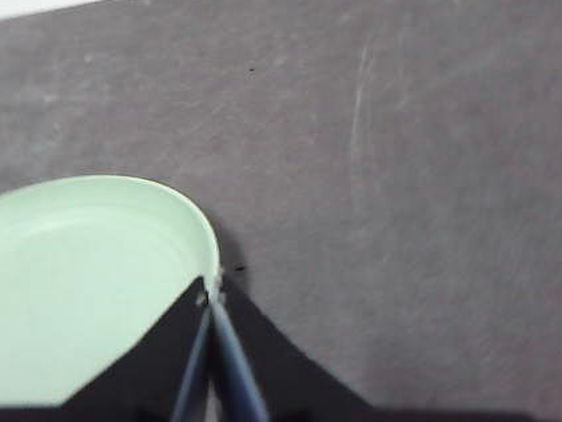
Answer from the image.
Input: In gripper-forward terms, how far away is the plate at (2, 309) from the tips? (in cm) Format: JSON
Output: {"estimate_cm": 15.7}
Input: so is the plate at (2, 309) left of the tool tip or what
Format: JSON
Output: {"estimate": true}
Input: In the wrist camera's image, what's the vertical gap between the plate at (2, 309) and the gripper's pointing direction? (in cm) Format: JSON Positive means up.
Output: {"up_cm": -11.0}
